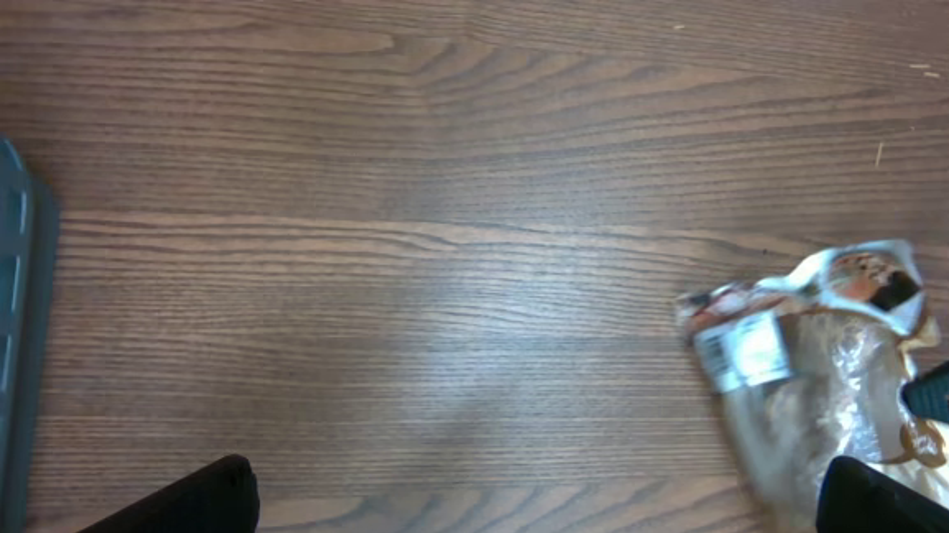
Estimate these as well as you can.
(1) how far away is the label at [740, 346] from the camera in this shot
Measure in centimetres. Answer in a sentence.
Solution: The label at [740, 346] appears at a camera distance of 34.4 cm.
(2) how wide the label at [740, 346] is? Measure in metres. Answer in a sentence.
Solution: The label at [740, 346] is roughly 0.051 m across.
